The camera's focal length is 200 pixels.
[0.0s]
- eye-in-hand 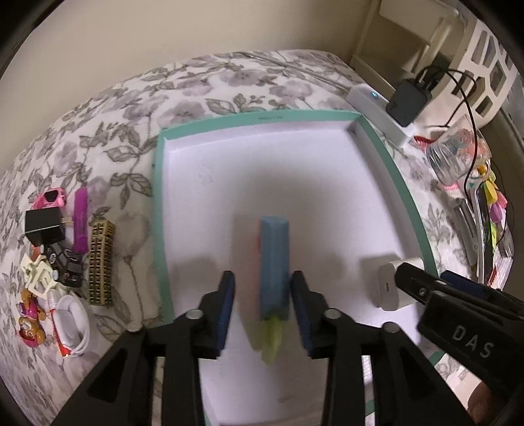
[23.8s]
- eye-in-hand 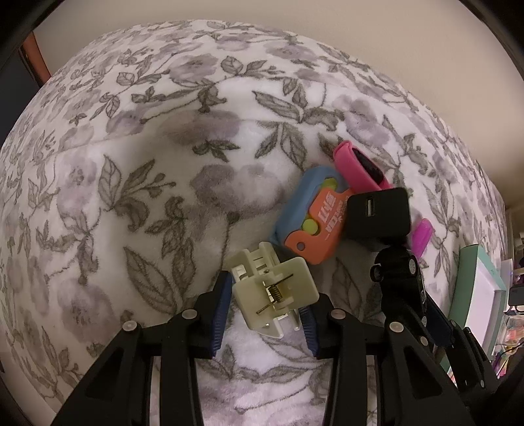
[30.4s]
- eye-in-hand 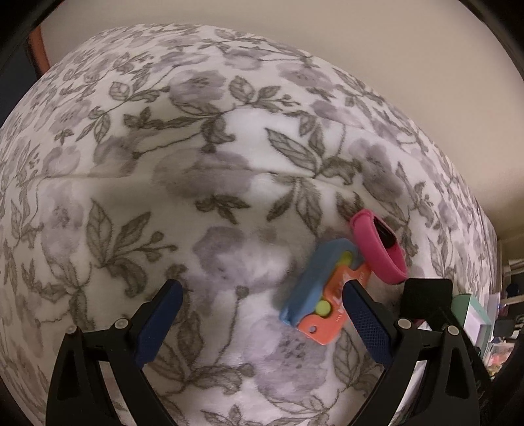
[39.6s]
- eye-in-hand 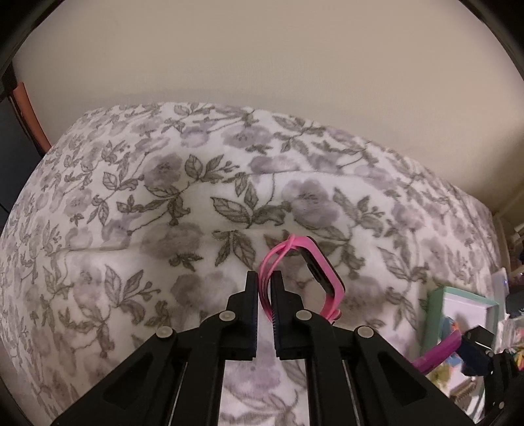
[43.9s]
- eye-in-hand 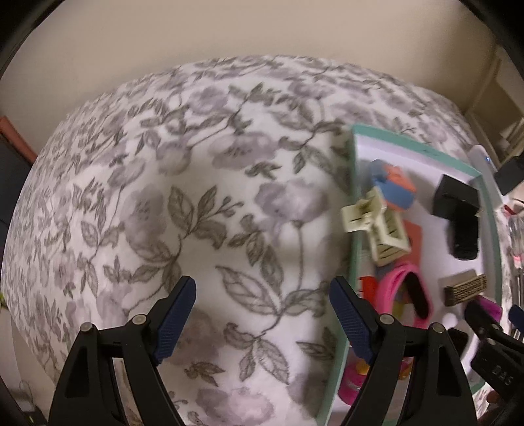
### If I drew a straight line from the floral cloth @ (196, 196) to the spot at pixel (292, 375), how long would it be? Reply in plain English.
About 18.4 centimeters, straight-line.

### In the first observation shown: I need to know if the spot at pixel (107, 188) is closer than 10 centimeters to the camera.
No

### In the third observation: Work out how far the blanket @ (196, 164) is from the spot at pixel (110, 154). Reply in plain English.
About 8.2 centimeters apart.

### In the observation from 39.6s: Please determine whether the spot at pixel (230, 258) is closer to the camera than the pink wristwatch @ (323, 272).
No

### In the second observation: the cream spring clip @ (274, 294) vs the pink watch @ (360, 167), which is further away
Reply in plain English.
The pink watch is the farther one.

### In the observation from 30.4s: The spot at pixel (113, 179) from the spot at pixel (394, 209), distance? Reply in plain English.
It's about 24.7 centimeters.

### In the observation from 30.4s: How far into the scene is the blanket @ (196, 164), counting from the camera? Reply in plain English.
Close to 14.1 centimeters.

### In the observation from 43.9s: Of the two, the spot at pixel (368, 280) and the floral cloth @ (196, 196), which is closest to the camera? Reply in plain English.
Looks like the spot at pixel (368, 280).

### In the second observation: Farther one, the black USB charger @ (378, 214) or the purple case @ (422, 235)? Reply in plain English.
That would be the purple case.

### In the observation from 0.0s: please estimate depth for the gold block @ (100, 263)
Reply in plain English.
I'd estimate 13.3 centimeters.

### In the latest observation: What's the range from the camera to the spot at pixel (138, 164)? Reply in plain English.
It's about 21.8 centimeters away.

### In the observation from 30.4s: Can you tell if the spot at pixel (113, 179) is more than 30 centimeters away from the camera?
No

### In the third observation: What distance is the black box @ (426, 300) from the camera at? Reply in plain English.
Maybe 9.9 centimeters.

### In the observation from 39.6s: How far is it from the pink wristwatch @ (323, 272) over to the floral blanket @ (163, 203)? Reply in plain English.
It comes to 20.3 centimeters.

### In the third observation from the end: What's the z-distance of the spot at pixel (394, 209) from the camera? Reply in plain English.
Estimated at 16.8 centimeters.

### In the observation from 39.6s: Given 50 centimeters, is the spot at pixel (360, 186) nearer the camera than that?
Yes

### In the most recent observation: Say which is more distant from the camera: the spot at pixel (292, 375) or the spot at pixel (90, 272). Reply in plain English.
The spot at pixel (90, 272) is the farther one.

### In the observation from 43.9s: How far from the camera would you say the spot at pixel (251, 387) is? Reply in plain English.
The spot at pixel (251, 387) sits about 12.5 centimeters away.

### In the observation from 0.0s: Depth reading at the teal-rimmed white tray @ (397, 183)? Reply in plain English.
Approximately 17.2 centimeters.

